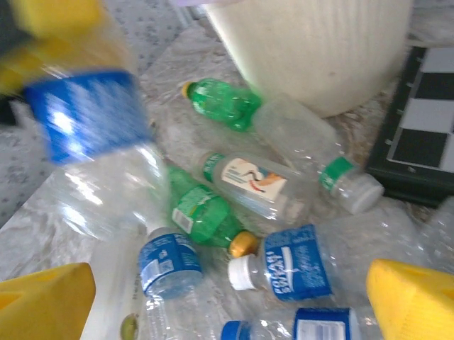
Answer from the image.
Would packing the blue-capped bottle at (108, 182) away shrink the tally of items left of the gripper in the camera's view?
yes
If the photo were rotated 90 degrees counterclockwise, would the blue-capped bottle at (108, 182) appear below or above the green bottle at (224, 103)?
below
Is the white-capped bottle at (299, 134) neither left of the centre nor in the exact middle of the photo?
yes
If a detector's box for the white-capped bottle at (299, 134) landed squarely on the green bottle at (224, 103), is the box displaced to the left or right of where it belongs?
left
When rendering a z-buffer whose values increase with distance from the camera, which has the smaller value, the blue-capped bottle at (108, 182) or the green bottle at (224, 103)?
the blue-capped bottle
